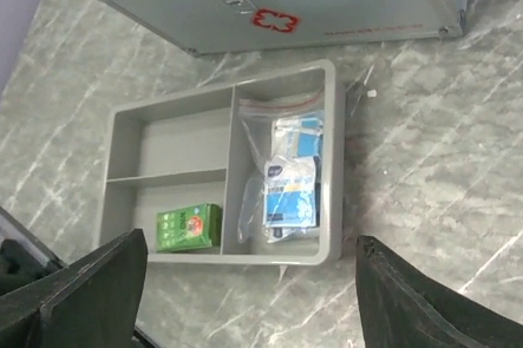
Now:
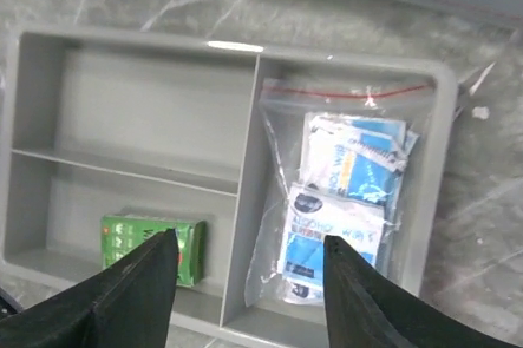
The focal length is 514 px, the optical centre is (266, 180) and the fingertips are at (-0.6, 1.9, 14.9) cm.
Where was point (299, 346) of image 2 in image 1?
[284, 276]
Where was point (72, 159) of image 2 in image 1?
[143, 186]
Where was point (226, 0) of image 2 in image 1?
[227, 74]
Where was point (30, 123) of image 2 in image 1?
[118, 166]
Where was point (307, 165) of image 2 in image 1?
[274, 149]
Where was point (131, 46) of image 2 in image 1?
[173, 107]
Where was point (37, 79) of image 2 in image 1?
[124, 142]
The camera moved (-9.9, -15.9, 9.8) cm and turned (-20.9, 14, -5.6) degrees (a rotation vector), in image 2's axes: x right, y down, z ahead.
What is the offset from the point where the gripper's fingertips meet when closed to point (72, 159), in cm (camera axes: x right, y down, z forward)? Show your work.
Same point in image 1: (143, 186)
Lens distortion: small
Corrected for the turn = (143, 186) rotated by (20.9, -14, 5.6) degrees = (-7, -41)
Parallax in y = -41 − 159 = -200 px
Pixels from centre = -41 − 180 = -221 px
Depth = (focal length × move down − pixels from centre × move ahead) / parallax = (514 × (-15.9) − (-221) × 9.8) / (-200) = (-8172.6 − (-2165.8)) / (-200) = -6006.8 / (-200) = 30.0 cm
Right of the camera = (x − centre x) × depth / focal length = (72 − 266) × 30.0 / 514 = -11.3 cm
Down from the camera = (y − centre y) × depth / focal length = (159 − 180) × 30.0 / 514 = -1.2 cm
From the fingertips = (right, down, depth) − fingertips = (-11.3, -1.2, 30.0) − (-0.6, 1.9, 14.9) = (-10.7, -3.1, 15.1) cm
Would the fingertips close on that exact spot? no
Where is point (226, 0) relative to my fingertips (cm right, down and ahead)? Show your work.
Same point in image 1: (227, 74)
Lens distortion: small
Corrected for the turn = (227, 74) rotated by (20.9, -14, 5.6) degrees = (100, -173)
Parallax in y = -173 − 0 = -173 px
Pixels from centre = -173 − 180 = -353 px
Depth = (focal length × move down − pixels from centre × move ahead) / parallax = (514 × (-15.9) − (-353) × 9.8) / (-173) = (-8172.6 − (-3459.4)) / (-173) = -4713.2 / (-173) = 27.2 cm
Right of the camera = (x − centre x) × depth / focal length = (226 − 266) × 27.2 / 514 = -2.1 cm
Down from the camera = (y − centre y) × depth / focal length = (0 − 180) × 27.2 / 514 = -9.5 cm
From the fingertips = (right, down, depth) − fingertips = (-2.1, -9.5, 27.2) − (-0.6, 1.9, 14.9) = (-1.5, -11.4, 12.3) cm
Would the fingertips close on that exact spot? no
